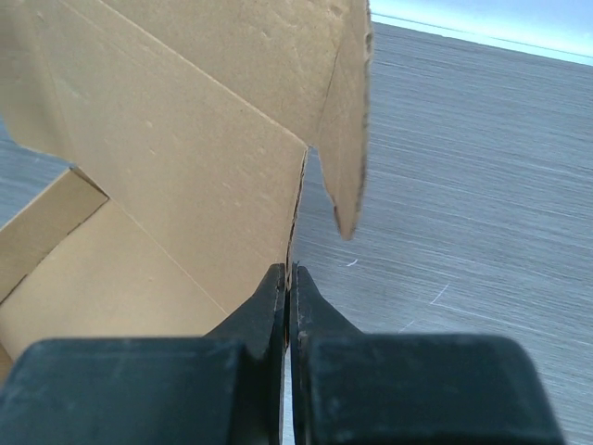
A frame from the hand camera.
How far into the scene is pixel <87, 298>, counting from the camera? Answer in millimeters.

373 millimeters.

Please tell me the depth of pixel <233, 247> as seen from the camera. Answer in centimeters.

22.5 centimeters.

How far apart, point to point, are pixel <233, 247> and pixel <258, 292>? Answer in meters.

0.119 meters.

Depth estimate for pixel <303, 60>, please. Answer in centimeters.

12.7 centimeters.

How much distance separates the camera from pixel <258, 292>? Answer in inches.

4.3 inches.

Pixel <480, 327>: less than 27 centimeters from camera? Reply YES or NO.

NO.

